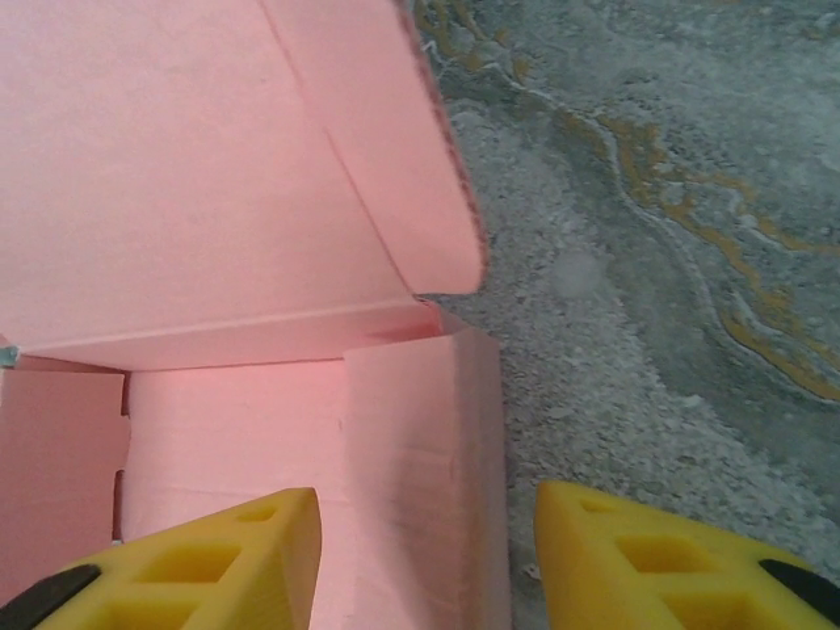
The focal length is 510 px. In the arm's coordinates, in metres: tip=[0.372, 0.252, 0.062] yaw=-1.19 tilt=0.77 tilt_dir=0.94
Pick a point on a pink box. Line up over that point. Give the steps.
Pink box: pixel (238, 197)
Spot straight below the gripper: (431, 507)
Gap right in the picture ≈ -0.018 m
Gap up in the picture ≈ 0.052 m
Picture right, in the arm's axes = (cos(yaw), sin(yaw)) = (cos(-1.19), sin(-1.19)) = (0.372, -0.928)
Picture up, in the arm's axes = (-sin(yaw), cos(yaw)) = (0.928, 0.372)
Move = gap right × picture right + gap up × picture up = -0.018 × (0.372, -0.928) + 0.052 × (0.928, 0.372) = (0.042, 0.036) m
New position = tip + move = (0.372, 0.252) + (0.042, 0.036) = (0.414, 0.288) m
Distance to move = √(0.042² + 0.036²) = 0.055 m
Lined up before the move (within 0.02 m)? 0.055 ≥ 0.02, so no
